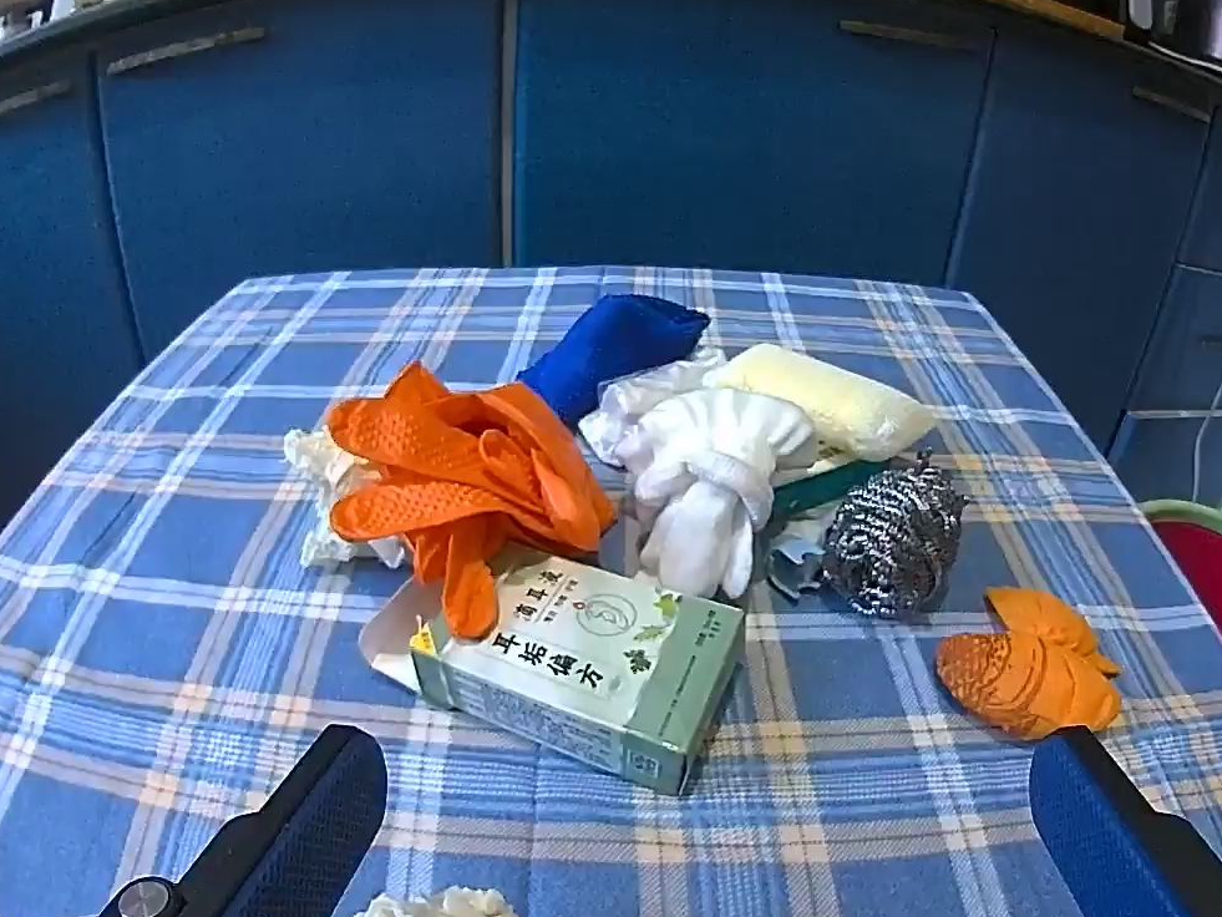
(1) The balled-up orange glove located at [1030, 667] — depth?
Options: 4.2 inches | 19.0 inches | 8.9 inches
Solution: 8.9 inches
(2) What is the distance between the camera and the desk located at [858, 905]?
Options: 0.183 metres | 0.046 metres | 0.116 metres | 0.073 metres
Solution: 0.183 metres
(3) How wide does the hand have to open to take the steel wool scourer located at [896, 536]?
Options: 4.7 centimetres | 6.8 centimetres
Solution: 4.7 centimetres
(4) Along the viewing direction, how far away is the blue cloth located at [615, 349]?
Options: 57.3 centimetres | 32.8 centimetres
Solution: 32.8 centimetres
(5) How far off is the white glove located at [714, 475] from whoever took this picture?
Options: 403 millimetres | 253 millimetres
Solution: 253 millimetres
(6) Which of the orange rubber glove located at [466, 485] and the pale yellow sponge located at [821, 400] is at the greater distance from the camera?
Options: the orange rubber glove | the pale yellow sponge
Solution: the pale yellow sponge
